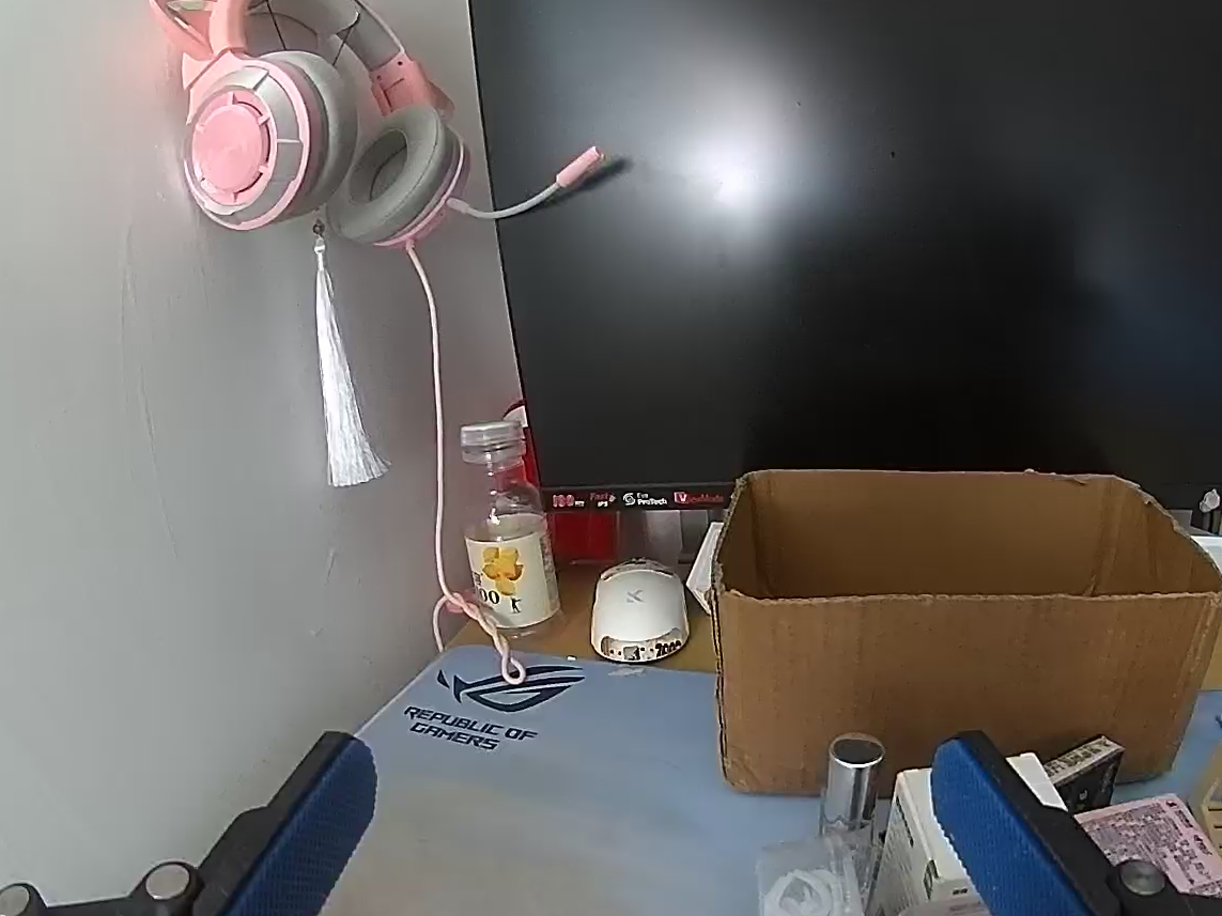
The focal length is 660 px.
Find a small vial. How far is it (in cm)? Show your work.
Position in the image: (506, 536)
Opposite edges: (487, 422), (523, 634)
Apparent span = sqrt((523 - 487)^2 + (634 - 422)^2) = 215 px
Real span ≈ 14.0 cm
Distance from the camera = focal length * real span / apparent span = 660 * 14.0 / 215 = 43.0 cm
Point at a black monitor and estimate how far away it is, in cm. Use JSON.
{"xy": [958, 188], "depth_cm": 28.1}
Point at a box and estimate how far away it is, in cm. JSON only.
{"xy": [1040, 612], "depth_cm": 21.0}
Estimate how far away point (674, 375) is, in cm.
36.4
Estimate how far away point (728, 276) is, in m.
0.331
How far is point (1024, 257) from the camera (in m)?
0.289
